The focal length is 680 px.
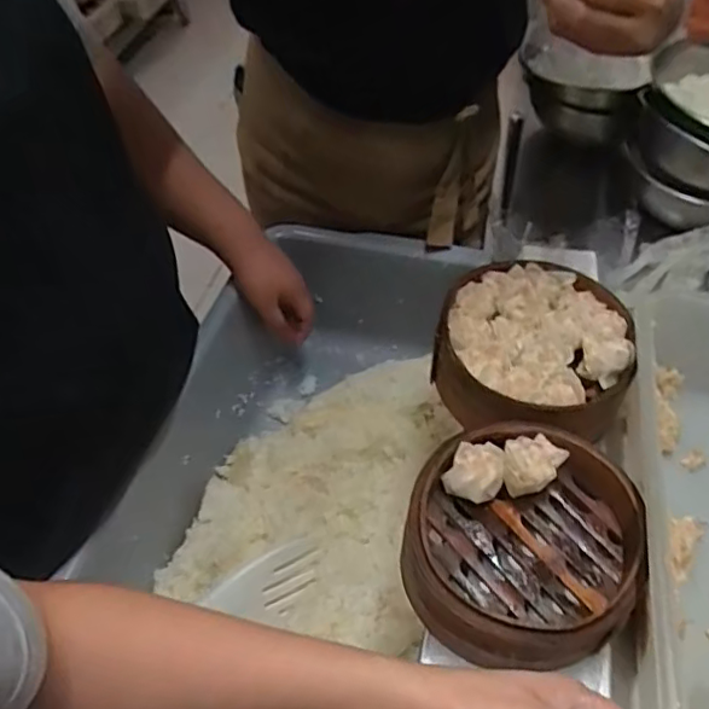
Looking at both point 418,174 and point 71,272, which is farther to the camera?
point 418,174

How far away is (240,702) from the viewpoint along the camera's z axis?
32.7 centimetres

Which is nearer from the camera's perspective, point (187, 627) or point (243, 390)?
point (187, 627)

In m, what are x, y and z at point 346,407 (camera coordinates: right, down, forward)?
(-0.007, 0.066, 0.811)

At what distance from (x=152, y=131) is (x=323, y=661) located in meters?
0.637

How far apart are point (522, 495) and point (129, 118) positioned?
23.00 inches

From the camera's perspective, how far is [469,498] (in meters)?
0.459

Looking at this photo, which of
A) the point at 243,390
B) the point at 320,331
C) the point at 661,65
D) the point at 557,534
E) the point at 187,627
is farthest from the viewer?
the point at 320,331

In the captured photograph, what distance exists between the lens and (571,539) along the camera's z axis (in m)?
0.455

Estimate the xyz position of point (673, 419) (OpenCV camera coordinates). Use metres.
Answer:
(0.270, 0.055, 0.539)

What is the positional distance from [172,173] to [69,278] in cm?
30.4

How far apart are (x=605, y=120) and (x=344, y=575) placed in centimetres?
56.0

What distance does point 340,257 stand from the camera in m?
0.887

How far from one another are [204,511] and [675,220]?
0.608 metres

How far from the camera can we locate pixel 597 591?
42.9 cm

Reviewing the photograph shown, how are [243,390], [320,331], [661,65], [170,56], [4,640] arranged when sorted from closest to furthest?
[4,640] → [661,65] → [243,390] → [320,331] → [170,56]

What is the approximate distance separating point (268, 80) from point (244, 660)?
0.600 metres

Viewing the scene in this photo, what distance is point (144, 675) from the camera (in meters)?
0.325

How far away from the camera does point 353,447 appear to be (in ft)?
2.581

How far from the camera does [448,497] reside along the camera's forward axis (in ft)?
1.570

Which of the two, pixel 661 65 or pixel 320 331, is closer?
pixel 661 65

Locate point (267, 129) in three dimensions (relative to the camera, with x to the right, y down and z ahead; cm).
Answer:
(-9.1, -24.5, 81.4)

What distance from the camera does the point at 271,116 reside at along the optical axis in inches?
31.22
